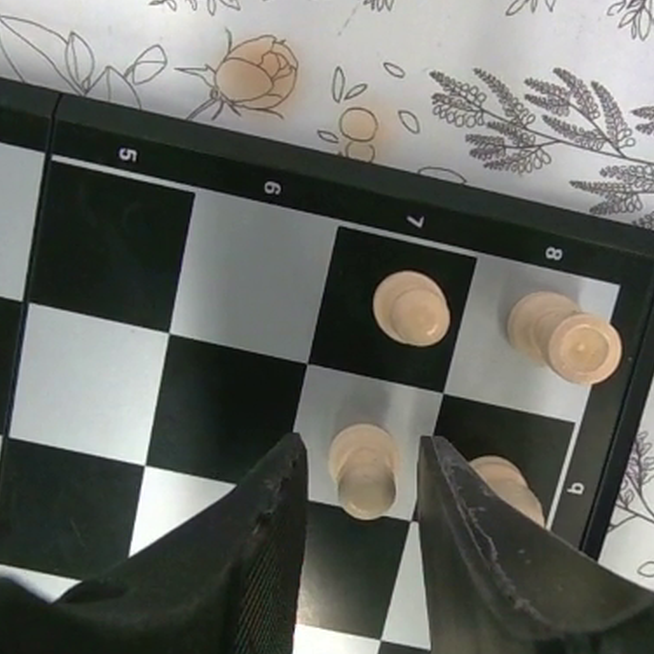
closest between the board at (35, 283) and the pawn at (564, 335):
the pawn
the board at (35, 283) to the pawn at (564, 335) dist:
113 mm
